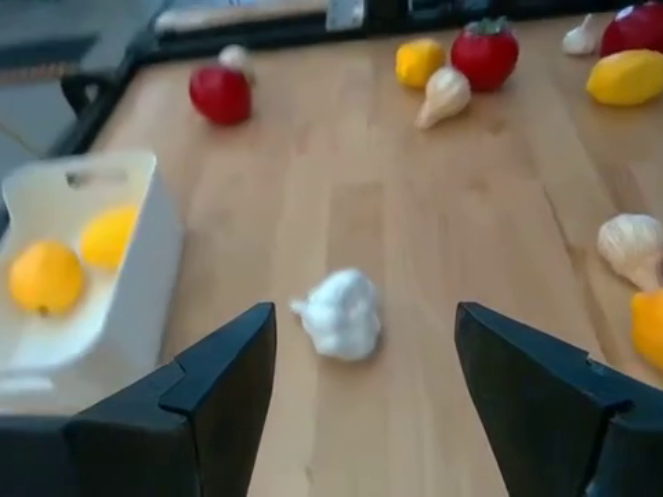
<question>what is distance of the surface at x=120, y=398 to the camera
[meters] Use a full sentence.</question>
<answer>In this image, the depth of the surface at x=120, y=398 is roughly 0.062 m.</answer>
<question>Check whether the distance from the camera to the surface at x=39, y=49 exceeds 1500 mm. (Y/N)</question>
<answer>Y</answer>
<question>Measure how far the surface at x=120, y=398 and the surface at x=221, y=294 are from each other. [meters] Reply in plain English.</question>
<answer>Straight-line distance, the surface at x=120, y=398 to the surface at x=221, y=294: 0.310 m.</answer>
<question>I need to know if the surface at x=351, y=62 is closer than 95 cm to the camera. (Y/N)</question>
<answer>Y</answer>
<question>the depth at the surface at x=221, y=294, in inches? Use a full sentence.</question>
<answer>The surface at x=221, y=294 is at a depth of 14.4 in.</answer>
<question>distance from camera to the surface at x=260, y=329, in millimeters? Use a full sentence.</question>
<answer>Measured from the camera, the surface at x=260, y=329 is 89 mm away.</answer>
